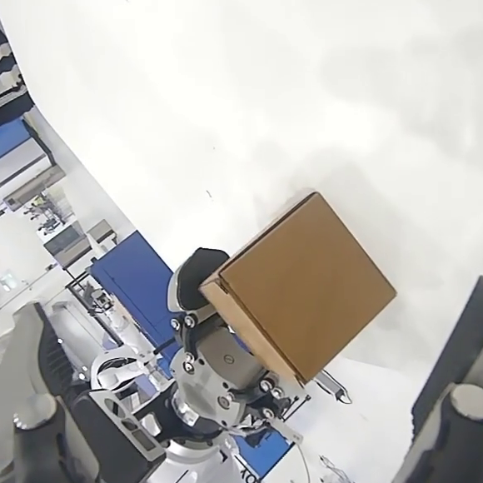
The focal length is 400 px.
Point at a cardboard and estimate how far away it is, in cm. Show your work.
Position in the image: (304, 288)
Opposite edges: (256, 237), (345, 346)
Span in pixels = sqrt((345 - 256)^2 + (346 - 237)^2) = 141 px
Actual span ≈ 8.4 cm
Depth = focal length * actual span / span in pixels = 400 * 8.4 / 141 = 23.8 cm
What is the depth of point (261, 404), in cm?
29.8
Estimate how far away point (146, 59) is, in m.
0.294
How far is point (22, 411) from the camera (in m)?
0.081
